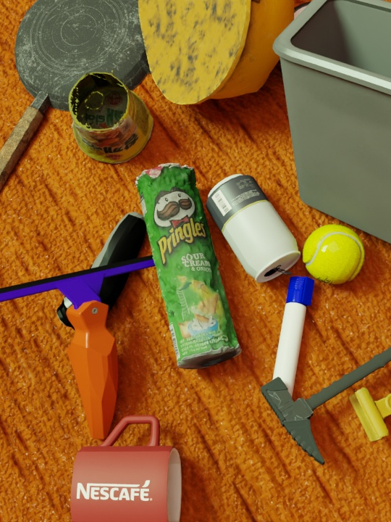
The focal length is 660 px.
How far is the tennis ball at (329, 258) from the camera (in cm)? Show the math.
Opposite edges: (301, 254), (364, 254)
True size across the line of sight ≈ 6.8 cm
Size in pixels = 364 − 301 = 63 px
Distance from the camera = focal length × true size / size in pixels = 660 × 6.8 / 63 = 71.2 cm
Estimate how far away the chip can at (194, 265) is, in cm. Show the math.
Opposite edges: (159, 165), (211, 366)
True size across the line of sight ≈ 22.9 cm
Size in pixels = √((211 − 159)² + (366 − 165)²) = 208 px
Distance from the camera = focal length × true size / size in pixels = 660 × 22.9 / 208 = 72.7 cm
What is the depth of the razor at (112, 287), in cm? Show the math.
Opposite edges: (143, 219), (67, 326)
True size across the line of sight ≈ 15.2 cm
Size in pixels = √((143 − 67)² + (326 − 219)²) = 131 px
Distance from the camera = focal length × true size / size in pixels = 660 × 15.2 / 131 = 76.6 cm
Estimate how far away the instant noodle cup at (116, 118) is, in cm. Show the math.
Opposite edges: (109, 73), (109, 163)
True size across the line of sight ≈ 10.7 cm
Size in pixels = 163 − 73 = 90 px
Distance from the camera = focal length × true size / size in pixels = 660 × 10.7 / 90 = 78.5 cm
